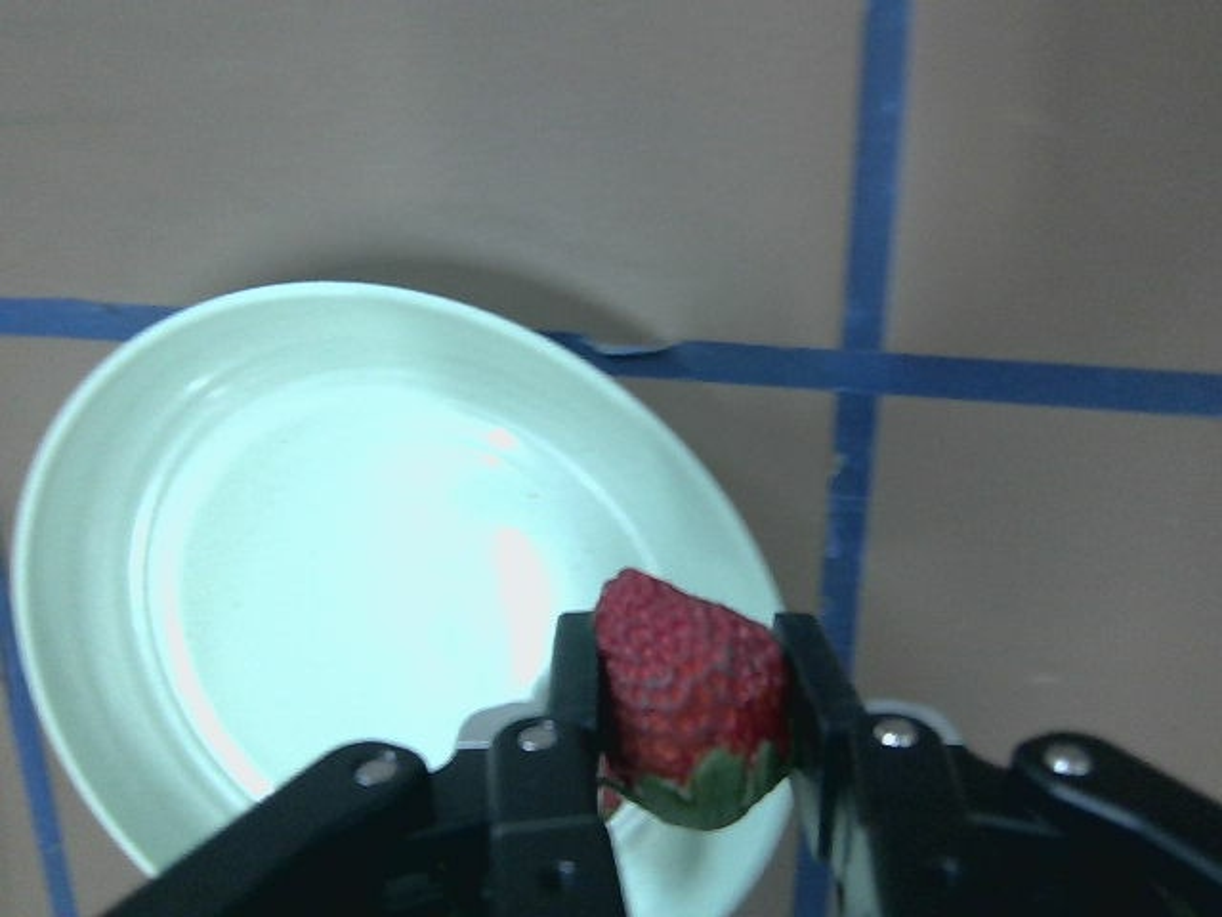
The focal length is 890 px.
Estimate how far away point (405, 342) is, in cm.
20.0
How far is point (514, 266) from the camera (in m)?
0.206
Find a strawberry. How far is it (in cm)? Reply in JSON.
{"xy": [697, 677], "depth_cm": 13.4}
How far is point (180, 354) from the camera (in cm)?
20.4
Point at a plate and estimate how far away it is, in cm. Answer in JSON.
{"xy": [316, 516], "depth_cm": 22.8}
